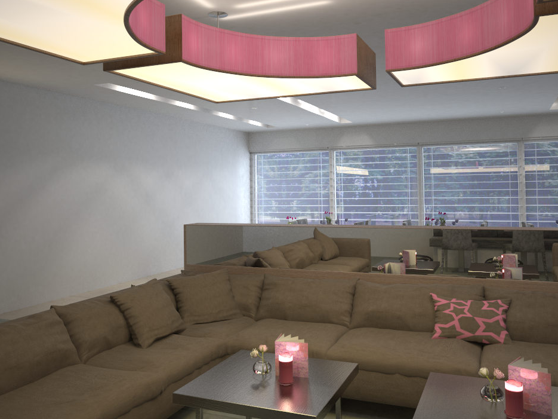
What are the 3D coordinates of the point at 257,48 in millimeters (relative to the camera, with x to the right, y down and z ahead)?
(-116, -865, 2791)

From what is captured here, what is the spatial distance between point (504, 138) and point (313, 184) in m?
3.69

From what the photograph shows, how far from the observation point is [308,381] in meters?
2.47

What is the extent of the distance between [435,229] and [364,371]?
1.14m

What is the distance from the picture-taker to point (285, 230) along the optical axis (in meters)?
4.00

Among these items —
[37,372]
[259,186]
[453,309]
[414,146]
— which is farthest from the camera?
[259,186]

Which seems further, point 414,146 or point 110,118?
point 414,146

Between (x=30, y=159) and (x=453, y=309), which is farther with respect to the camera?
(x=30, y=159)

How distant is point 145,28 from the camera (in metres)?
2.16

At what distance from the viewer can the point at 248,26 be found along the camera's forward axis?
3.85 m

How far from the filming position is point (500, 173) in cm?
950

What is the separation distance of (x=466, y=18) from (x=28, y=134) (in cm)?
515

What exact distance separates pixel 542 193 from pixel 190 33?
27.7 ft

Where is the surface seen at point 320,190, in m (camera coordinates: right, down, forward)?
(0.85, -0.38, 10.84)

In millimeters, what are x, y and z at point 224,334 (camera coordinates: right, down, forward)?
(-344, 779, 3369)

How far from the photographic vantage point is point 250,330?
338 centimetres

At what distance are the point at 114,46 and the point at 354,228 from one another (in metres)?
2.18

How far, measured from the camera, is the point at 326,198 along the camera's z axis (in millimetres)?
10790

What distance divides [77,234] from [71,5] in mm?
5437

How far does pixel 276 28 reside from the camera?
154 inches

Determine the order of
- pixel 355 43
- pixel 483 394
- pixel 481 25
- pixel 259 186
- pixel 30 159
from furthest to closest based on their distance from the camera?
pixel 259 186, pixel 30 159, pixel 355 43, pixel 481 25, pixel 483 394

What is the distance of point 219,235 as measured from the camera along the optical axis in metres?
4.22
